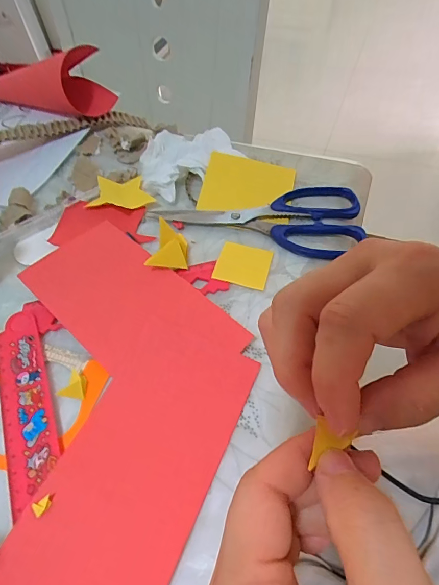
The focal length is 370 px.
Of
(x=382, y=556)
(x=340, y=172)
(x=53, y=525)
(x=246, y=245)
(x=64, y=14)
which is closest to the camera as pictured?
(x=382, y=556)

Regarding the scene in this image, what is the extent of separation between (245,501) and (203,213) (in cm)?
24.9

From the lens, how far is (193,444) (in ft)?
0.721

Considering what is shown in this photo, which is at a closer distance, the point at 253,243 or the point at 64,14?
the point at 253,243

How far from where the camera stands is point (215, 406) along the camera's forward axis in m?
0.232

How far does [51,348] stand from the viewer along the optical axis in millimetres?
261

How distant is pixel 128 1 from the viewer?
0.649 metres

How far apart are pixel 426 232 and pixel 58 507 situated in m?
1.684

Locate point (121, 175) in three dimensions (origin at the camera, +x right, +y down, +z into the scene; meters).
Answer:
(-0.098, -0.117, 0.366)

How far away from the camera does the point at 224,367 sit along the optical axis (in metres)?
0.242

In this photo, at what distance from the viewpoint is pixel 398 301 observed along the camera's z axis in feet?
0.412

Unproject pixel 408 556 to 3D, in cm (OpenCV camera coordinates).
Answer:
(5.2, 7.2, 10.0)

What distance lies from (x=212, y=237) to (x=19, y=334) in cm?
16.8

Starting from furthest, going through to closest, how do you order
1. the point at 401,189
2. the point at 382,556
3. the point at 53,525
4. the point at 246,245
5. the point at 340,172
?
the point at 401,189
the point at 340,172
the point at 246,245
the point at 53,525
the point at 382,556

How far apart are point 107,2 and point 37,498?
78.1cm

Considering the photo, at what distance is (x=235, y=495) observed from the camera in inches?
4.97

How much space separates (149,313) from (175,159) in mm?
186

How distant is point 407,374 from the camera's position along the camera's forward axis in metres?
0.142

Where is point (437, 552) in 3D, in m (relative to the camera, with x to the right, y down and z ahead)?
(0.178, 0.212, 0.298)

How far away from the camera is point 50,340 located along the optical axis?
0.265m

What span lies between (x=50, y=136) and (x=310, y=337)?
39.6cm

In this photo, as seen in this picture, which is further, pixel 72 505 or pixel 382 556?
pixel 72 505

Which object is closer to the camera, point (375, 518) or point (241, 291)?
point (375, 518)
